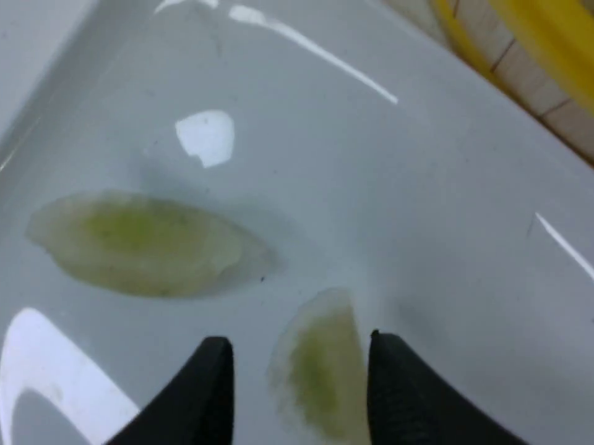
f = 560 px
- Can you tell how far the pale green dumpling at (321,365) is from the camera, in inches?
= 7.5
- The surface at (153,384) — depth, in inches?
= 8.0
- how far is it the surface at (386,130) to the pale green dumpling at (321,365)
Use inches.
= 3.2
- Is the separation between the surface at (386,130) and the camera under 5 inches? Write 1 for yes and 0 for no.
= 0
